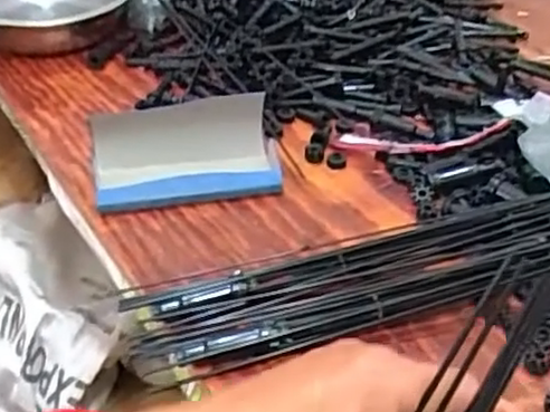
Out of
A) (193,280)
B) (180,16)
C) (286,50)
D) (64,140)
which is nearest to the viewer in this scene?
(193,280)

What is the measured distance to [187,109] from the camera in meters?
0.702

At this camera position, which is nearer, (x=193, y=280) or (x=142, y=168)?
(x=193, y=280)

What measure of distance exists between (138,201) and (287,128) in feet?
0.627

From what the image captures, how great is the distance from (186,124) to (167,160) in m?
0.041

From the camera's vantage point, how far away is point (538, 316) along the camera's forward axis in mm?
529

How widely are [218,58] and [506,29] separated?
40.0 centimetres

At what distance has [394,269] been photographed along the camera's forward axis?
22.25 inches

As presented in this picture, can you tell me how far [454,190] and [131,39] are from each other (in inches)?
19.38

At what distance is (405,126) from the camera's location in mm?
763

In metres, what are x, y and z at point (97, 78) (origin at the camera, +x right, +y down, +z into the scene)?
(-0.202, -0.146, 0.870)

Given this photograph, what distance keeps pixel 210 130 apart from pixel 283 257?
17.8cm

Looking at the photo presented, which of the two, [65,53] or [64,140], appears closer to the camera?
[64,140]

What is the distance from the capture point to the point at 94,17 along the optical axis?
901 millimetres

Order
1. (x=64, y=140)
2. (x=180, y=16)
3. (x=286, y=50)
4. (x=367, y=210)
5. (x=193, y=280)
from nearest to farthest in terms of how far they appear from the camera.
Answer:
(x=193, y=280), (x=367, y=210), (x=64, y=140), (x=286, y=50), (x=180, y=16)

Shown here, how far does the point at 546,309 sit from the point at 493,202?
13.2cm

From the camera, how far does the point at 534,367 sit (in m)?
0.502

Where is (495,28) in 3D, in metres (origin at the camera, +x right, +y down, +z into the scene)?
(0.297, -0.239, 0.984)

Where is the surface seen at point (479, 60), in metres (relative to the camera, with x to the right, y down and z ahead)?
(0.244, -0.174, 0.877)

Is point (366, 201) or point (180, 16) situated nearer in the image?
point (366, 201)

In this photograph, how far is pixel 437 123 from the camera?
2.462 ft

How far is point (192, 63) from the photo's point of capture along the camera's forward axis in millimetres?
874

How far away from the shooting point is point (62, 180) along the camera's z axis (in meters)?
0.736
